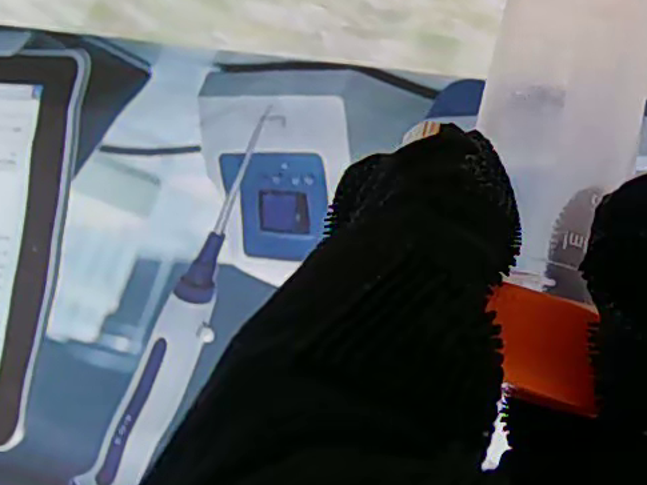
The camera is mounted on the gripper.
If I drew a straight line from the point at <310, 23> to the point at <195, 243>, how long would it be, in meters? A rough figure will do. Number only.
0.31
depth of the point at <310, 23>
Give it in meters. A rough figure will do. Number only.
0.45
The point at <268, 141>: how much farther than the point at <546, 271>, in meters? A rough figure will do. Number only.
0.59
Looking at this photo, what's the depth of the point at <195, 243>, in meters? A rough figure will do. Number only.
0.71
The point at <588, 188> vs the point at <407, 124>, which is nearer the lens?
point at <588, 188>
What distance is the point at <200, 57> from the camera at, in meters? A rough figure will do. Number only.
0.78
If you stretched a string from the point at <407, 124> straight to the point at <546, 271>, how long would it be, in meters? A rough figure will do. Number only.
0.55
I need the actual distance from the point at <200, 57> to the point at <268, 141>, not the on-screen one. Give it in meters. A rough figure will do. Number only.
0.13
